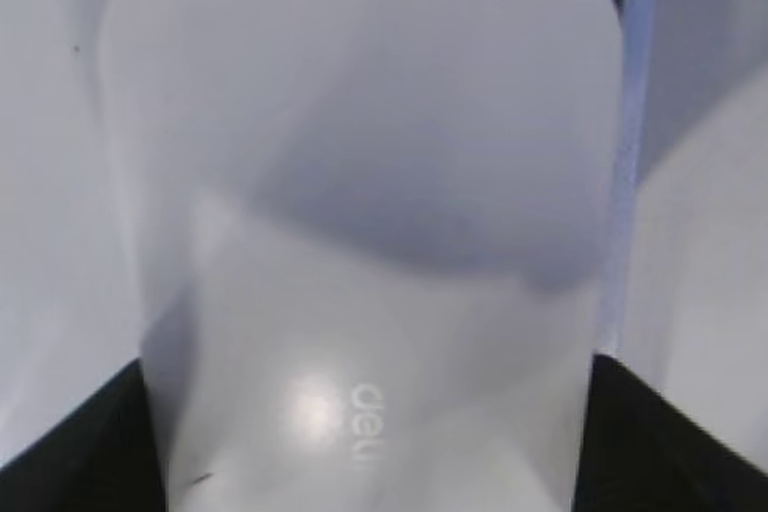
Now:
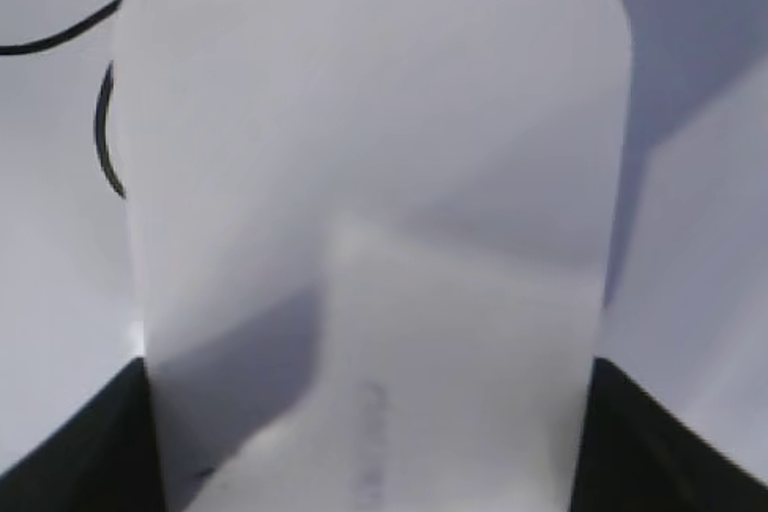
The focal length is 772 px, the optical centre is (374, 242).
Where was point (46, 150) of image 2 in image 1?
out of view
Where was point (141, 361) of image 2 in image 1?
on the gripper
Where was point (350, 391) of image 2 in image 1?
moved
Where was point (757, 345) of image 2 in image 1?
out of view
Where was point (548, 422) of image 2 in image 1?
moved
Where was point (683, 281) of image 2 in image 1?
out of view
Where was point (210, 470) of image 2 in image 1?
moved
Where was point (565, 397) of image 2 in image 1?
moved
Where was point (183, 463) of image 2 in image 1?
moved
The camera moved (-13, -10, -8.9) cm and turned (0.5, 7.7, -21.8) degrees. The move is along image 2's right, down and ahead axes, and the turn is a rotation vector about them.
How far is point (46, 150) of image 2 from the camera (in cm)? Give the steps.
Same point in image 1: out of view, so can't triangulate
Estimated depth ≈ 17.3 cm
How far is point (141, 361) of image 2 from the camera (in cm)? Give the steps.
Same point in image 1: it moves with the camera, so can't triangulate
Estimated depth ≈ 11.2 cm
